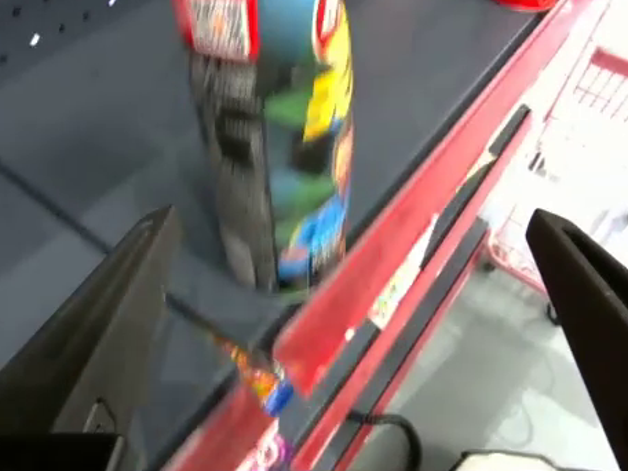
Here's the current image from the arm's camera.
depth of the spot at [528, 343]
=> Approx. 121.7 cm.
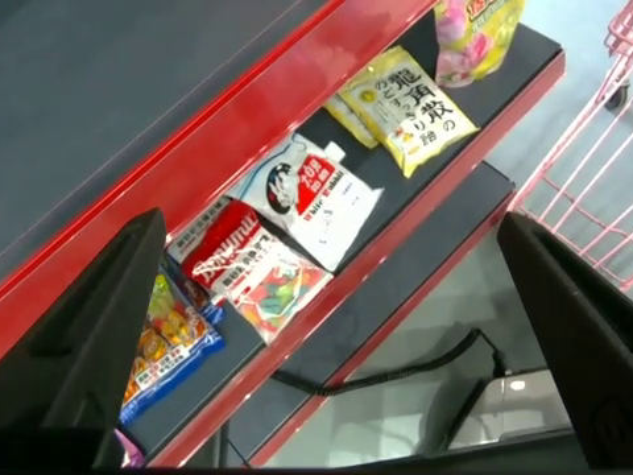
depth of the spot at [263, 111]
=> Approx. 21.8 cm.
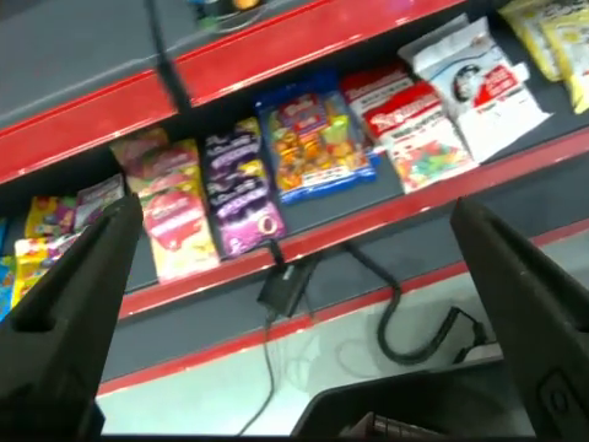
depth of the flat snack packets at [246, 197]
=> Approx. 71.1 cm.
